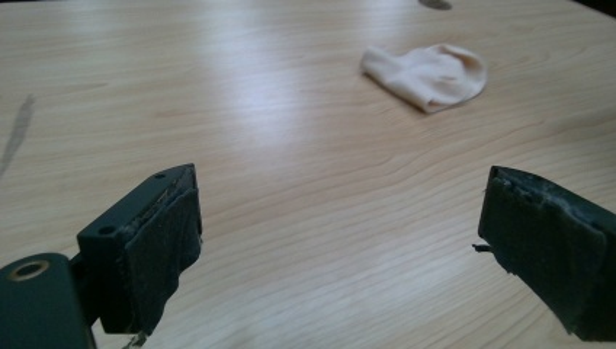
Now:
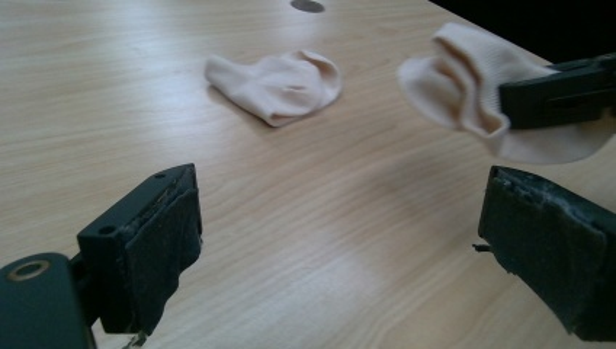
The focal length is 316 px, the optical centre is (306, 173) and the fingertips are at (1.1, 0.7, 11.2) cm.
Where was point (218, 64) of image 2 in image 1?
[375, 54]
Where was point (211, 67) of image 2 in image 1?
[367, 57]
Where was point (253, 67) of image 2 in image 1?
[404, 58]
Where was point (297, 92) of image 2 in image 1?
[448, 82]
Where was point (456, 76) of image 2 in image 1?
out of view
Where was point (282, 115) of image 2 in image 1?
[436, 103]
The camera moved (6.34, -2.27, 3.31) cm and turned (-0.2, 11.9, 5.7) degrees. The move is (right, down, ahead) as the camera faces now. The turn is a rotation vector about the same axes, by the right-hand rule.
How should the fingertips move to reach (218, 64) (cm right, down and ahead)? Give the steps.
Same point in image 1: (375, 54)
Lens distortion: small
Without the rotation = (375, 54) rotated by (0.2, -11.9, -5.7) degrees = (297, 52)
Parallax in x = 297 − 218 = 79 px
Pixels from centre = 297 − 306 = -9 px
Depth = (focal length × move right − pixels from centre × move ahead) / parallax = (316 × 6.34 − (-9) × 3.31) / 79 = (2003.44 − (-29.79)) / 79 = 2033.23 / 79 = 25.7 cm
Right of the camera = (x − centre x) × depth / focal length = (218 − 306) × 25.7 / 316 = -7.2 cm
Down from the camera = (y − centre y) × depth / focal length = (64 − 173) × 25.7 / 316 = -8.9 cm
Offset = (right, down, depth) − fingertips = (-7.2, -8.9, 25.7) − (1.1, 0.7, 11.2) = (-8.3, -9.6, 14.5) cm
Would closing now pinch that exact spot? no
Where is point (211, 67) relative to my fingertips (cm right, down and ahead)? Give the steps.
Same point in image 1: (367, 57)
Lens distortion: small
Without the rotation = (367, 57) rotated by (0.2, -11.9, -5.7) degrees = (289, 55)
Parallax in x = 289 − 211 = 78 px
Pixels from centre = 289 − 306 = -17 px
Depth = (focal length × move right − pixels from centre × move ahead) / parallax = (316 × 6.34 − (-17) × 3.31) / 78 = (2003.44 − (-56.27)) / 78 = 2059.71 / 78 = 26.4 cm
Right of the camera = (x − centre x) × depth / focal length = (211 − 306) × 26.4 / 316 = -7.9 cm
Down from the camera = (y − centre y) × depth / focal length = (67 − 173) × 26.4 / 316 = -8.9 cm
Offset = (right, down, depth) − fingertips = (-7.9, -8.9, 26.4) − (1.1, 0.7, 11.2) = (-9.0, -9.6, 15.2) cm
Would closing now pinch that exact spot? no
